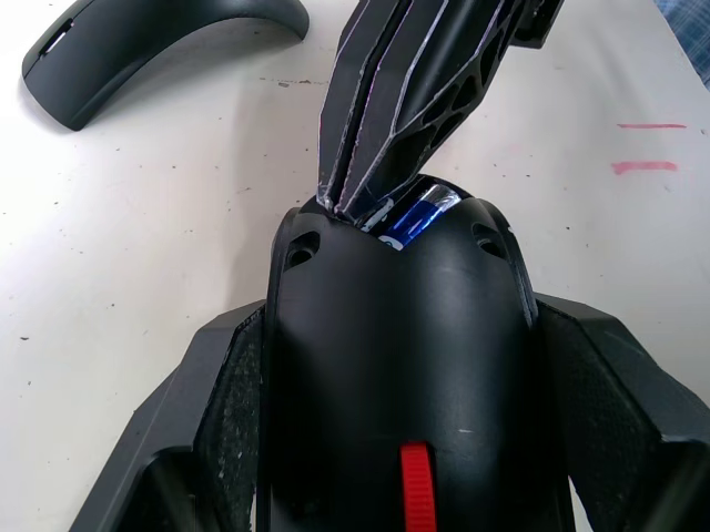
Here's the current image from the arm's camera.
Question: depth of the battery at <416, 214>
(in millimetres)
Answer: 90 mm.

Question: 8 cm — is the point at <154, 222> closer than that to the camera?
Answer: No.

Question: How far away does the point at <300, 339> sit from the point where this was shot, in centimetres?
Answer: 8.4 cm.

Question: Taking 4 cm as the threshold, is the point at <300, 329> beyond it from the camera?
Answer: Yes.

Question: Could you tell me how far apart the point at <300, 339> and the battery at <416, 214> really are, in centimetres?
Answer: 3.5 cm.

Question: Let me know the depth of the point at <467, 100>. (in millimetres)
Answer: 96 mm.

